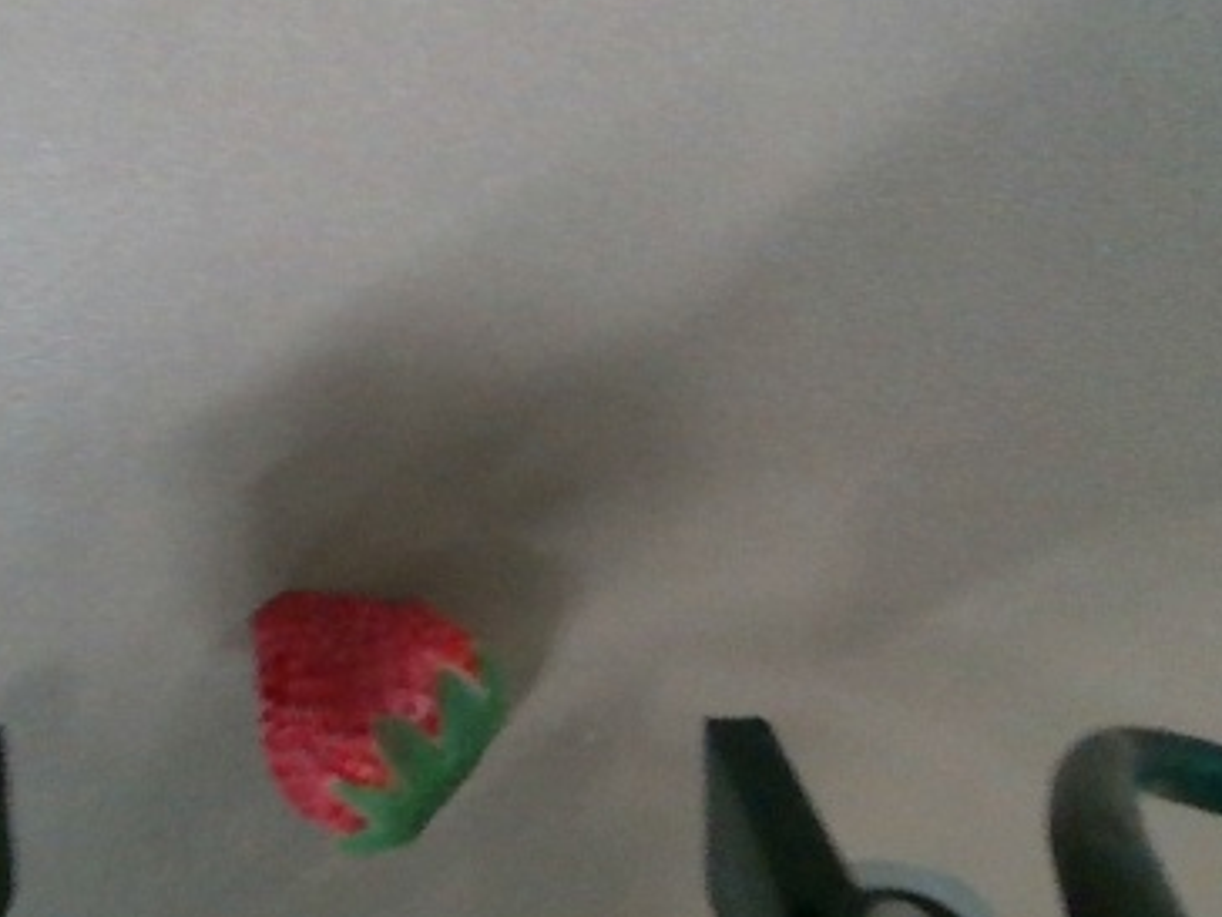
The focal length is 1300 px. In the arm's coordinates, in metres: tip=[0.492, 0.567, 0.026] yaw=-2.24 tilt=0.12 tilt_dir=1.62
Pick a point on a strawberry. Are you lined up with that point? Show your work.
Strawberry: pixel (381, 703)
Where the gripper would land: (360, 740)
Error right in the image ≈ 0.002 m
Error up in the image ≈ 0.004 m
Image right, in the arm's axes = (cos(yaw), sin(yaw)) = (cos(-2.24), sin(-2.24)) = (-0.620, -0.784)
Image up, in the arm's axes = (-sin(yaw), cos(yaw)) = (0.784, -0.620)
Move = error right × image right + error up × image up = 0.002 × (-0.620, -0.784) + 0.004 × (0.784, -0.620) = (0.002, -0.004) m
Goal = tip + move = (0.492, 0.567) + (0.002, -0.004) = (0.494, 0.563) m
Distance to move = √(0.002² + (-0.004)²) = 0.004 m
Lined up (within 0.02 m)? 0.004 < 0.02, so yes
